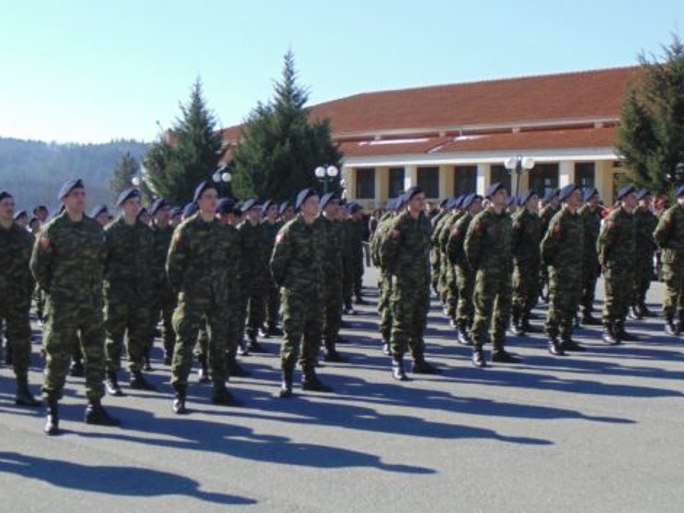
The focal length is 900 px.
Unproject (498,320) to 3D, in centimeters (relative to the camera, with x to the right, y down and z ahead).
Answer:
(182, 74, 1064)

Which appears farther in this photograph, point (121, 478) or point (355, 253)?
point (355, 253)

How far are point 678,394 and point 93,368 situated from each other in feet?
18.0

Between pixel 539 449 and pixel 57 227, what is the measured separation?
4254 millimetres

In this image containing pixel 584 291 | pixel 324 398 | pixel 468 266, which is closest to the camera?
pixel 324 398

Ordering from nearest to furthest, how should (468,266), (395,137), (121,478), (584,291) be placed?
(121,478) → (468,266) → (584,291) → (395,137)

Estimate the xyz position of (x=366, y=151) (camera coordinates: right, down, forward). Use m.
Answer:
(1.24, -5.30, 45.90)

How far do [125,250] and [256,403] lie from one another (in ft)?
6.83

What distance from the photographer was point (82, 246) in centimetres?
746

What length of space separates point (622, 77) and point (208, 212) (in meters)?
40.8

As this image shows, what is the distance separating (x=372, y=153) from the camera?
4557 cm

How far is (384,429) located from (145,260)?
336 cm

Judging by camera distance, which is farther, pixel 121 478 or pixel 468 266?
pixel 468 266

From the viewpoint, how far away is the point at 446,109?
4843cm

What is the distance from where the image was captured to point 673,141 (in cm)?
2892

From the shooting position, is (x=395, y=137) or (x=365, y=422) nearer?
(x=365, y=422)

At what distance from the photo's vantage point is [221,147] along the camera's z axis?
40544mm

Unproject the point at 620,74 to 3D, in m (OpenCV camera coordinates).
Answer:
(13.81, -9.02, 45.84)

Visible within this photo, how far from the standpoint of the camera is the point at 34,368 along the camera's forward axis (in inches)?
420

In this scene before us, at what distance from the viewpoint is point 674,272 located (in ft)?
41.2

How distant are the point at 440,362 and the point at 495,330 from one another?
74 centimetres

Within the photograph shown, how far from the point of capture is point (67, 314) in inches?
289

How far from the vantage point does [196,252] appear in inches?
325
